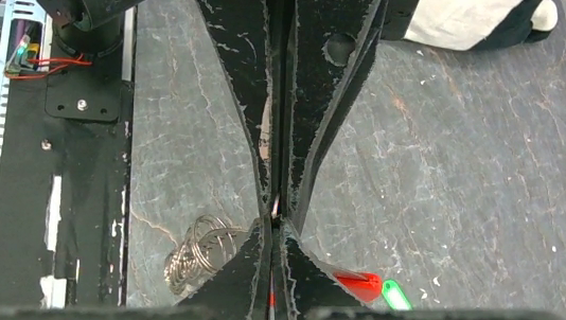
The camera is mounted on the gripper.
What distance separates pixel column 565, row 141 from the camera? Roughly 69.2 cm
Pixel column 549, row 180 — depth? Roughly 65.4 cm
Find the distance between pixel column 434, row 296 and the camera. Roughly 53.2 cm
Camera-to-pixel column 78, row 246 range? Roughly 42.3 cm
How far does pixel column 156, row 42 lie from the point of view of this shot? Roughly 51.8 cm
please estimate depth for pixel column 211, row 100 Roughly 51.8 cm
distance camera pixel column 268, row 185 Roughly 14.7 cm
